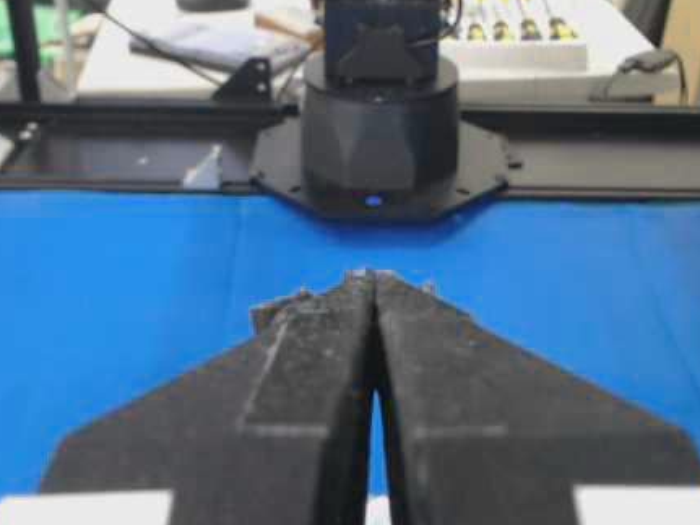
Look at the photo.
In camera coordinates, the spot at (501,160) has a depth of 33 inches.
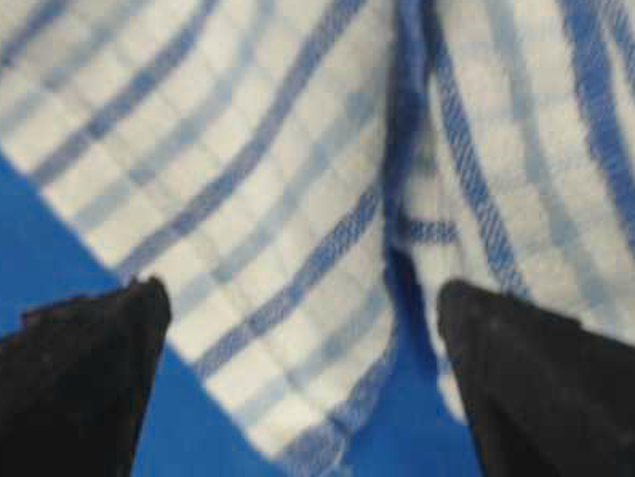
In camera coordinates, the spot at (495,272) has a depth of 8 inches.
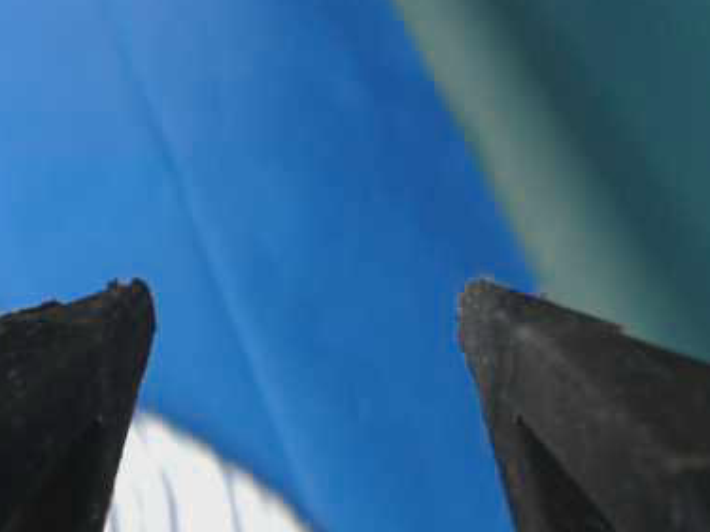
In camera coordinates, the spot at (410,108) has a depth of 26 inches.
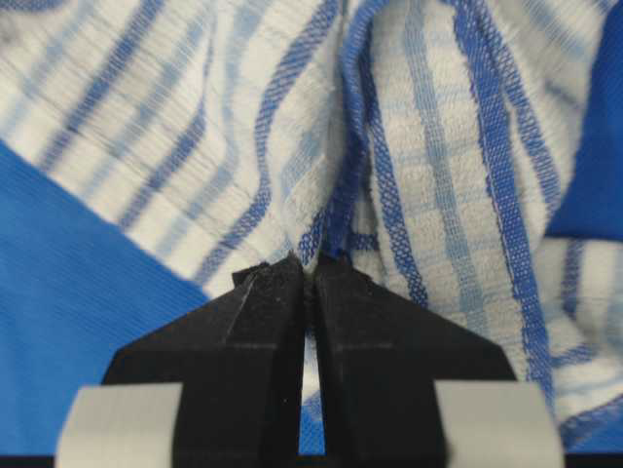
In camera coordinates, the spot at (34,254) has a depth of 7 inches.
